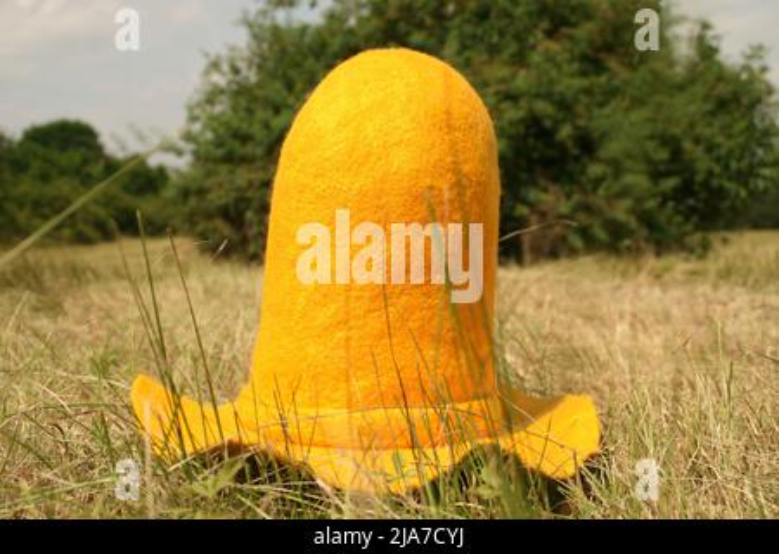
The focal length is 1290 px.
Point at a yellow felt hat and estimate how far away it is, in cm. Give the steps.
Position in the image: (374, 333)
Edge pixels: (360, 489), (402, 49)
Apparent size = √((402 - 360)² + (489 - 49)²) = 442 px
Real size ≈ 34.2 cm
Distance from the camera = focal length × real size / apparent size = 1290 × 34.2 / 442 = 99.8 cm
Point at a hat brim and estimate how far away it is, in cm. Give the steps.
Position in the image: (385, 463)
Edge pixels: (142, 428), (596, 442)
Apparent size = √((596 - 142)² + (442 - 428)²) = 454 px
Real size ≈ 34.8 cm
Distance from the camera = focal length × real size / apparent size = 1290 × 34.8 / 454 = 98.9 cm
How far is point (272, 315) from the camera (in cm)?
104.2
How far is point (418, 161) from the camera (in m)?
0.994
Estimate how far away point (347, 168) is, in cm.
99.3
